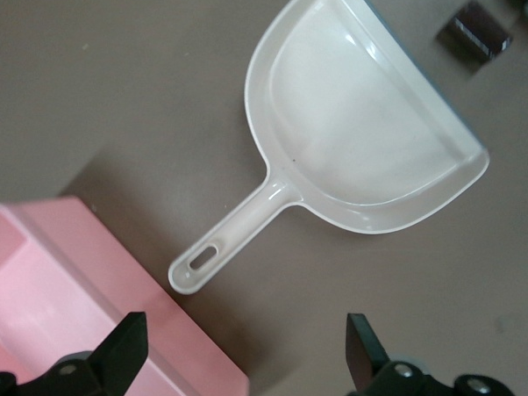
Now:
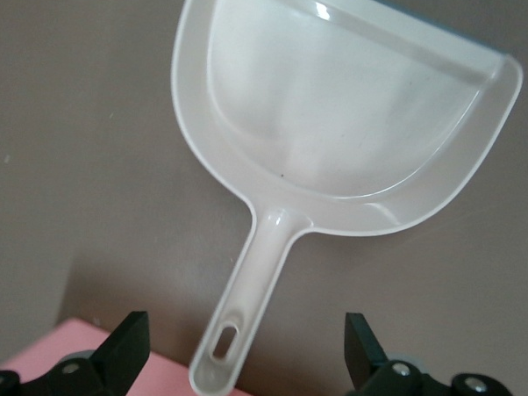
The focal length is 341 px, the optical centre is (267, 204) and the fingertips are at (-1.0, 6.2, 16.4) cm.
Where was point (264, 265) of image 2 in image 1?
[256, 216]
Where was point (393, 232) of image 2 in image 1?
[362, 233]
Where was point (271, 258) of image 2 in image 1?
[264, 213]
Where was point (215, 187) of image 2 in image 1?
[241, 145]
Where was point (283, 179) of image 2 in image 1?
[293, 163]
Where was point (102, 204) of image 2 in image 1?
[144, 118]
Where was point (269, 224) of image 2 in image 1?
[273, 189]
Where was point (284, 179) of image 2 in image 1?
[294, 164]
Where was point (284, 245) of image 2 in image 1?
[278, 207]
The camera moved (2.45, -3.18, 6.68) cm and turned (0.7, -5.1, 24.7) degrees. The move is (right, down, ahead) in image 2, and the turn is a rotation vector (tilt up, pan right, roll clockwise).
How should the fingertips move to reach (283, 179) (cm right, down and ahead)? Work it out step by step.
Same point in image 1: (293, 163)
Lens distortion: small
With the camera's turn undone = (293, 163) rotated by (-0.7, 5.1, -24.7) degrees = (304, 153)
Parallax in y = 153 − 179 = -26 px
Pixels from centre = 153 − 204 = -51 px
Depth = (focal length × move down − pixels from centre × move ahead) ÷ parallax = (341 × (-3.18) − (-51) × 6.68) ÷ (-26) = (-1084.38 − (-340.68)) ÷ (-26) = -743.7 ÷ (-26) = 28.6 cm
Right of the camera = (x − centre x) × depth ÷ focal length = (283 − 267) × 28.6 ÷ 341 = 1.3 cm
Down from the camera = (y − centre y) × depth ÷ focal length = (179 − 204) × 28.6 ÷ 341 = -2.1 cm
From the fingertips = (right, down, depth) − fingertips = (1.3, -2.1, 28.6) − (-1.0, 6.2, 16.4) = (2.3, -8.3, 12.2) cm
Between the fingers? no
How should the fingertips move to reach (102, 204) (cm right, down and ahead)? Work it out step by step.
Same point in image 1: (144, 118)
Lens distortion: small
With the camera's turn undone = (144, 118) rotated by (-0.7, 5.1, -24.7) degrees = (154, 176)
Parallax in x = 154 − 102 = 52 px
Pixels from centre = 154 − 267 = -113 px
Depth = (focal length × move right − pixels from centre × move ahead) ÷ parallax = (341 × 2.45 − (-113) × 6.68) ÷ 52 = (835.45 − (-754.84)) ÷ 52 = 1590.29 ÷ 52 = 30.6 cm
Right of the camera ≈ -15.0 cm
Down from the camera ≈ -0.1 cm
From the fingertips = (right, down, depth) − fingertips = (-15.0, -0.1, 30.6) − (-1.0, 6.2, 16.4) = (-14.0, -6.3, 14.2) cm
Between the fingers? no
